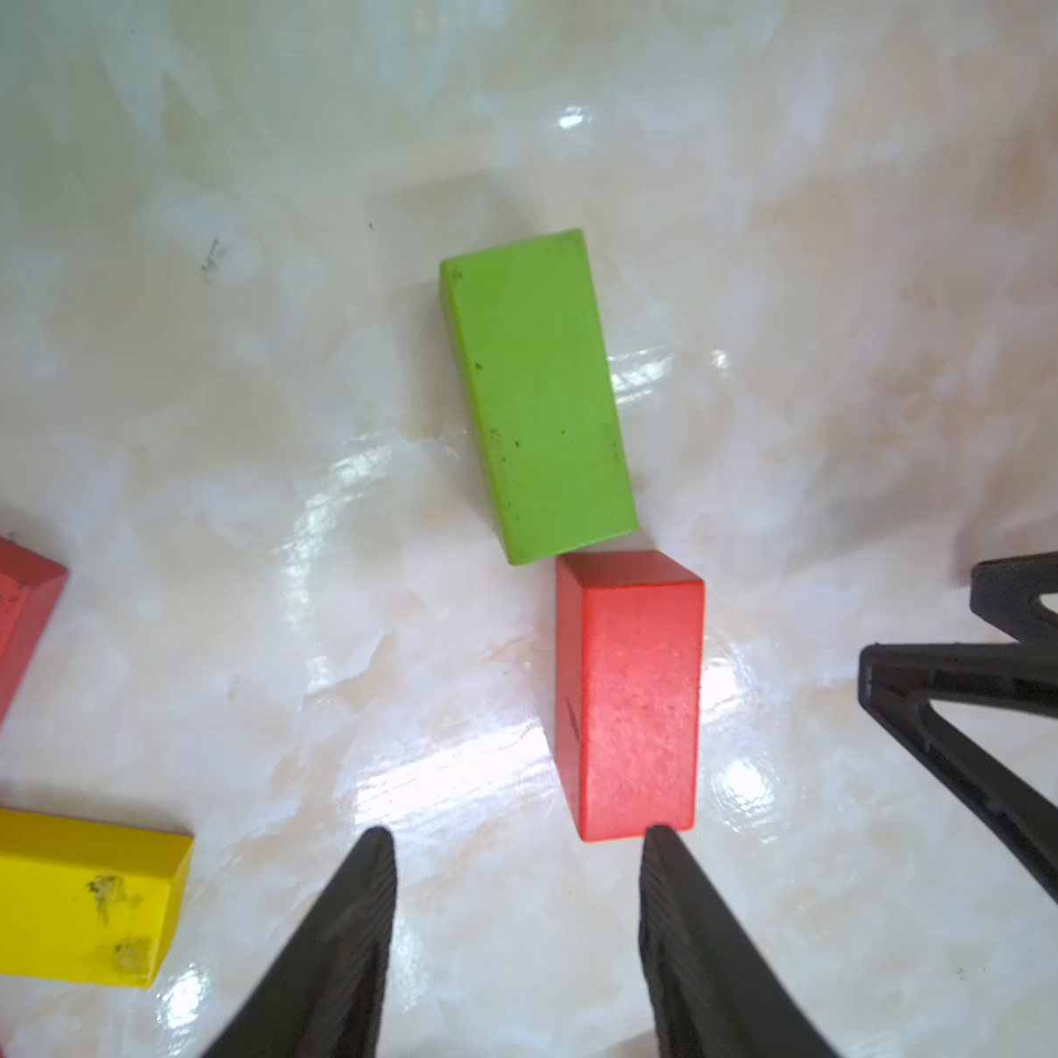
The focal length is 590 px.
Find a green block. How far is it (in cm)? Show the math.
Pixel: (518, 295)
Edge pixels: (473, 414), (610, 381)
Span in pixels = √((610 − 473)² + (414 − 381)²) = 141 px
Real span ≈ 2.9 cm
Depth = focal length × real span / span in pixels = 590 × 2.9 / 141 = 12.1 cm
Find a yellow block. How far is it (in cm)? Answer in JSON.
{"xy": [25, 894], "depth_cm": 13.7}
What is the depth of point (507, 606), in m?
0.157
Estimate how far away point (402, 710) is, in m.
0.158
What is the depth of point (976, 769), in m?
0.121
